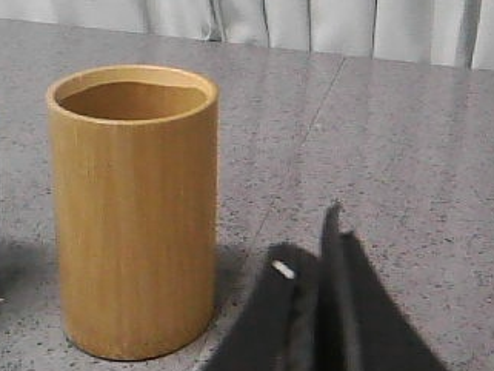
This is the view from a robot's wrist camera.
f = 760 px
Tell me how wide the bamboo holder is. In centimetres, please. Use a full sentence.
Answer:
The bamboo holder is roughly 7.6 cm across.
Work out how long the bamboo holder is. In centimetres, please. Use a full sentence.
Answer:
Based on the photo, the length of the bamboo holder is estimated at 15.0 cm.
